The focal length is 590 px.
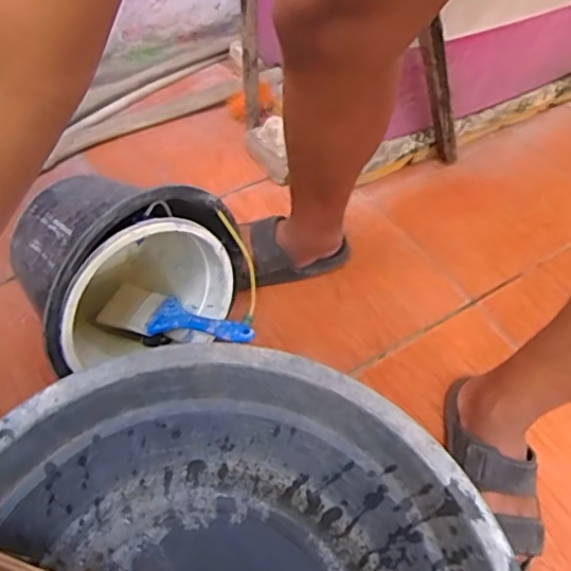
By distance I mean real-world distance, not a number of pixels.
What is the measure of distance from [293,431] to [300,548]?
0.17 meters

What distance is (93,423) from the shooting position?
1.938ft

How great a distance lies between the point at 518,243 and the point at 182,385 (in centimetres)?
72.4

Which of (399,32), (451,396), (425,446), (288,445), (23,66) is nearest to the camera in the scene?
(23,66)

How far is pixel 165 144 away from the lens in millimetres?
1183

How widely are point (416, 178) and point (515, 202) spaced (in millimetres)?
196

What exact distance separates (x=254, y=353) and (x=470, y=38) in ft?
2.40

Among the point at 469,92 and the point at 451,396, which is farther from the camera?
the point at 469,92

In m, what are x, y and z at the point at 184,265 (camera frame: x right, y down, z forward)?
(-0.142, -0.028, 0.830)

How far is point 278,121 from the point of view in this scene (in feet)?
3.56

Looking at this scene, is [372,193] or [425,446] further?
[372,193]

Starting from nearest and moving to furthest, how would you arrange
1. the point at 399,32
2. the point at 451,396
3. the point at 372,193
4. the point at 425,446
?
1. the point at 399,32
2. the point at 425,446
3. the point at 451,396
4. the point at 372,193

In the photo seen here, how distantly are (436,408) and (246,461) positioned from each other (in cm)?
31.0

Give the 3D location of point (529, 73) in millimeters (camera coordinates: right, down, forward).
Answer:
(484, -421, 1206)

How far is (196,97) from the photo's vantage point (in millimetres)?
1152

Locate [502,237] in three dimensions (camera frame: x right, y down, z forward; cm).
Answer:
(38.8, -8.5, 108.3)

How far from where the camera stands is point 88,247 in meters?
0.62

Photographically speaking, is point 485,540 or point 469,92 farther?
point 469,92

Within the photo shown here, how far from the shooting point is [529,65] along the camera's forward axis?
118.1 cm

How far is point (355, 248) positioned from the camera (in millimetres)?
1038

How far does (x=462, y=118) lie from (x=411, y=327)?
0.48m

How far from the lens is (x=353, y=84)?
0.56 metres

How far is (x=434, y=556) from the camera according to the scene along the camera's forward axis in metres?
0.58
